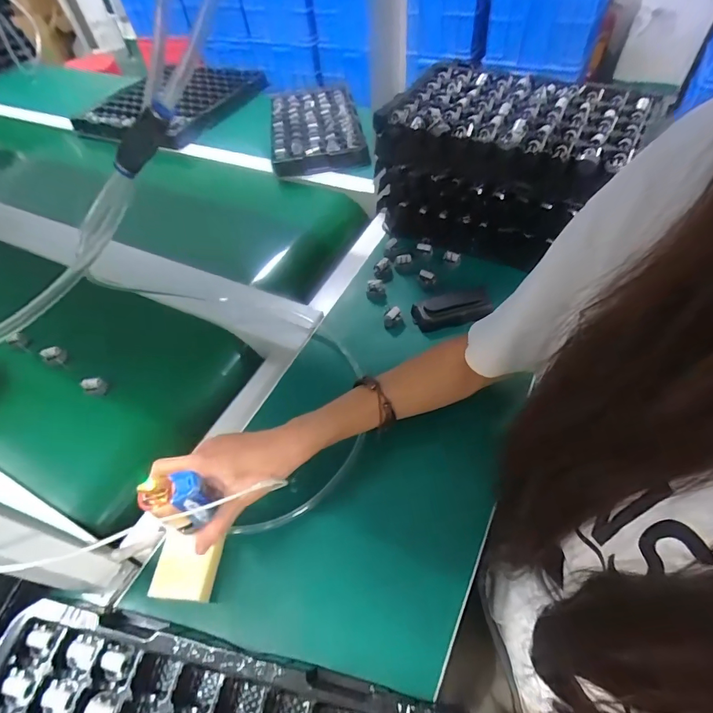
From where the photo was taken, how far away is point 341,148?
87.2 cm

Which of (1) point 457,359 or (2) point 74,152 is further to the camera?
(2) point 74,152

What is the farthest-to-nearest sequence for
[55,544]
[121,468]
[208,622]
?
1. [121,468]
2. [208,622]
3. [55,544]

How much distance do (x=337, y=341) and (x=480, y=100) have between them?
0.412 m

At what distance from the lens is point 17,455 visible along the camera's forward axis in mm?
569

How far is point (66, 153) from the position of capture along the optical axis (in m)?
1.239

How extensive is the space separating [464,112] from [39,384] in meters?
0.720

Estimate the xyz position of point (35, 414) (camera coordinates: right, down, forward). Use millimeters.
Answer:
(-457, 82, 586)

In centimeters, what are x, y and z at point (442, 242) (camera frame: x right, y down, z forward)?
(13.9, -18.6, 67.1)

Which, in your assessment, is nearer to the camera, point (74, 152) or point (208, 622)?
point (208, 622)

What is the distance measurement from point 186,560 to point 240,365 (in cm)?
31.2

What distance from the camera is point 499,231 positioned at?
0.623 m

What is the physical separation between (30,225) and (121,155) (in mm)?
835

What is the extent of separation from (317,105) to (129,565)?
1013 millimetres

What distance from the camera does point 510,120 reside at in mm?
553

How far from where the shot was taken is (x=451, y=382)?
0.461 m

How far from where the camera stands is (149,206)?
83.7 centimetres

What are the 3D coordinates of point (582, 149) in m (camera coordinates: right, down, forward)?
(0.271, -0.248, 0.495)

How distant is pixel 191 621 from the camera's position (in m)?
0.386

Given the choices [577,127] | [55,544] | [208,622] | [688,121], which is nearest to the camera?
[688,121]

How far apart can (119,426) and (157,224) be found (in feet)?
1.563

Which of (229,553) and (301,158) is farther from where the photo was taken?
(301,158)

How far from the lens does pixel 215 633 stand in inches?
14.90
